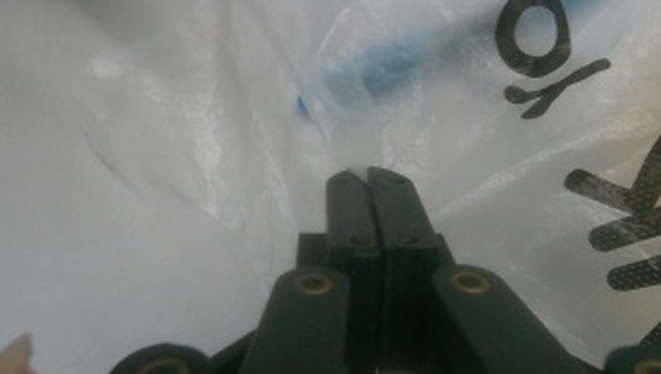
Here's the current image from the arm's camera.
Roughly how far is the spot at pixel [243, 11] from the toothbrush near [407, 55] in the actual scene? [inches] 2.4 inches
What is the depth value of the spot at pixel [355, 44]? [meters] 0.164 meters
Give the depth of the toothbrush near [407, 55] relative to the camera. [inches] 6.5 inches
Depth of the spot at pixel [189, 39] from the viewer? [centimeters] 16.6 centimeters
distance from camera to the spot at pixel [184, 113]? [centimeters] 15.7 centimeters
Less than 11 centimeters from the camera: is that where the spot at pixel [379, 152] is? No
